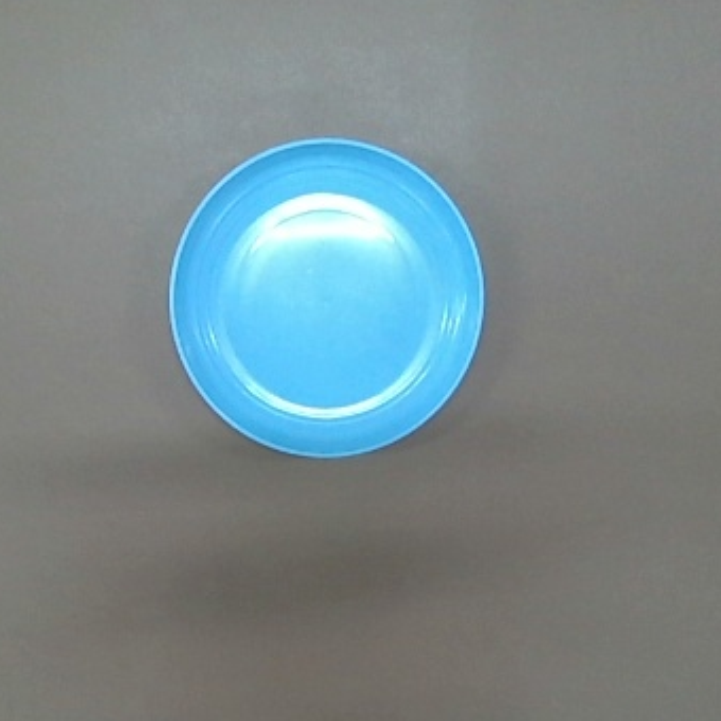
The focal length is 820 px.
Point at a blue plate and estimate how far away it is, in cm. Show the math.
Location: (325, 310)
Opposite edges: (326, 141), (326, 456)
Size in pixels = 456 - 141 = 315 px
Actual size ≈ 19.7 cm
Depth = focal length * actual size / size in pixels = 820 * 19.7 / 315 = 51.3 cm
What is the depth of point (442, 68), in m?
0.51
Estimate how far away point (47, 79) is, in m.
0.51
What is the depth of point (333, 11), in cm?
50.0
